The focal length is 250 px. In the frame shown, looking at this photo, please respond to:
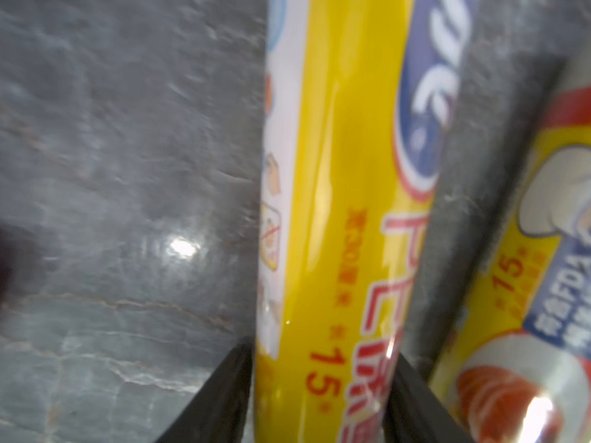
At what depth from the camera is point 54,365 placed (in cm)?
9.3

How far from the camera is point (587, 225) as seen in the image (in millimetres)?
56

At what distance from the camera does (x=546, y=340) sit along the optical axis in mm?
60

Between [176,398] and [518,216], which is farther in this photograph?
[176,398]

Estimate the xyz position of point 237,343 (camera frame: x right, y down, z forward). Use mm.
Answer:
(-22, 43, 96)

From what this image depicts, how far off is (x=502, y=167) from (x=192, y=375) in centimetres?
13.5

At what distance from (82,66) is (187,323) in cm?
7.8

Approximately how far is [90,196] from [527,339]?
4.99 inches

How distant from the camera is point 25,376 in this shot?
0.093m

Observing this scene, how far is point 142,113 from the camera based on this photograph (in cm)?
7.0

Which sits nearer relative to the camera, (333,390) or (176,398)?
(333,390)

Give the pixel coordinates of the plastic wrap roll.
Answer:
[334, 230]

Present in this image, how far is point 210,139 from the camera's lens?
74 mm

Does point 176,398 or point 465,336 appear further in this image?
point 176,398

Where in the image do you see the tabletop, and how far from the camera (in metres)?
[105,172], 0.074 metres

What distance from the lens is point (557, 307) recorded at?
5.9cm

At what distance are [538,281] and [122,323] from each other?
12.8 cm

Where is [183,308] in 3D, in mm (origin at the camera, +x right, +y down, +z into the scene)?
(-39, 28, 90)

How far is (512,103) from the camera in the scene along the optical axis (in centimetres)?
7.6

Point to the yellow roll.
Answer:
[334,192]
